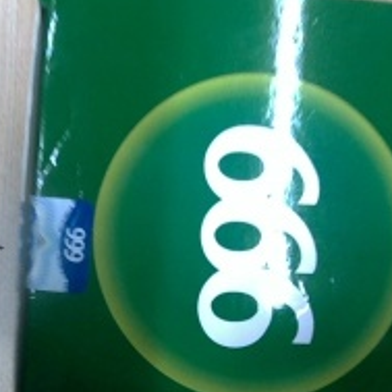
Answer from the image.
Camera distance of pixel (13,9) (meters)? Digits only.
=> 0.145
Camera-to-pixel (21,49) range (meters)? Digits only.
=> 0.144
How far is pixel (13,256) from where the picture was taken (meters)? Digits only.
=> 0.140
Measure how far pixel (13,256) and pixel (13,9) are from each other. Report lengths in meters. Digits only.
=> 0.080
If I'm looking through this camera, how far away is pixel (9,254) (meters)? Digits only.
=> 0.140
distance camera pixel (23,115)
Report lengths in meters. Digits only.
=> 0.143
